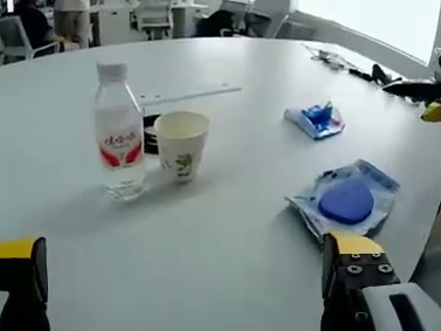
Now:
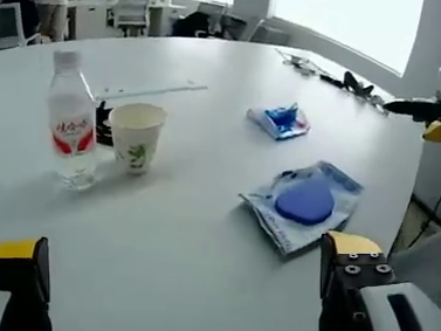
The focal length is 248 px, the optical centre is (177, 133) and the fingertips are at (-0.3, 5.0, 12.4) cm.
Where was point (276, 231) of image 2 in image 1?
[322, 233]
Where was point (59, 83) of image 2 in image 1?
[104, 96]
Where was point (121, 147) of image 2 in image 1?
[168, 157]
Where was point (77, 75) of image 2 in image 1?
[123, 87]
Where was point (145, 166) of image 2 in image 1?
[191, 174]
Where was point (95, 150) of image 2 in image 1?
[143, 161]
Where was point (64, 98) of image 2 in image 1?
[111, 111]
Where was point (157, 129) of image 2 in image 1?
[202, 138]
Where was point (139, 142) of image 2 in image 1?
[186, 151]
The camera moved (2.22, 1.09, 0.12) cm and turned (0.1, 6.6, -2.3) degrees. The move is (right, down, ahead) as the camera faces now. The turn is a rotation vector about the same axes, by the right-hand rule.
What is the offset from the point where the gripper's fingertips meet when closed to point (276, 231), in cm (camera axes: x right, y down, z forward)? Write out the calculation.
Match in image 1: (322, 233)
Lens distortion: too large to triangulate
Depth by eye ≈ 26.0 cm
Right of the camera ≈ 11.6 cm
Down from the camera ≈ 11.5 cm
From the fingertips = (right, down, depth) - fingertips = (11.6, 11.5, 26.0) - (-0.3, 5.0, 12.4) = (11.9, 6.5, 13.6) cm
Between the fingers? no
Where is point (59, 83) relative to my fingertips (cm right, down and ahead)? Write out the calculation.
Match in image 1: (104, 96)
Lens distortion: too large to triangulate
Depth by eye ≈ 22.5 cm
Right of the camera ≈ -11.9 cm
Down from the camera ≈ -5.1 cm
From the fingertips = (right, down, depth) - fingertips = (-11.9, -5.1, 22.5) - (-0.3, 5.0, 12.4) = (-11.6, -10.1, 10.1) cm
Between the fingers? no
